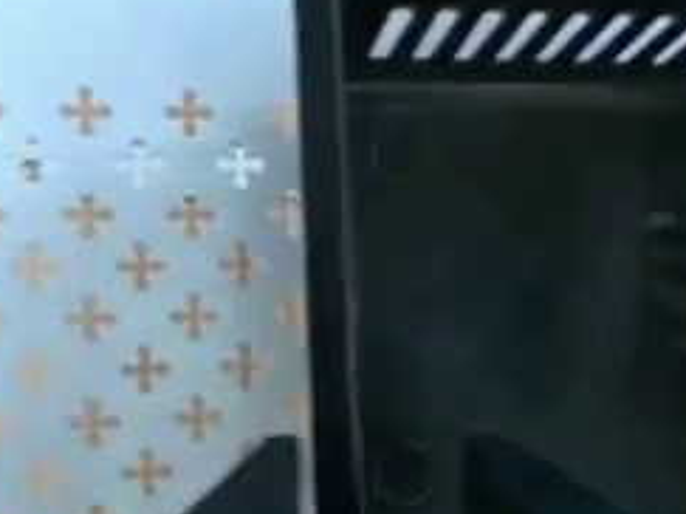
does the camera sit more than 40 centimeters from the surface at (503, 235)
Write 1 for yes and 0 for no.
0
Tell me the distance from the viewpoint to the surface at (249, 487).
8.8 centimeters
Would you say the surface at (280, 362) lies more than 42 centimeters from where the camera is? Write 1 for yes and 0 for no.
0
Work out how far the surface at (269, 261) is from the surface at (249, 487).
8.6 centimeters
The surface at (272, 357): more than 9 centimeters from the lens or not? Write 1 for yes and 0 for no.
1
Less than 30 centimeters between the lens and the surface at (503, 60)? Write 1 for yes and 0 for no.
1
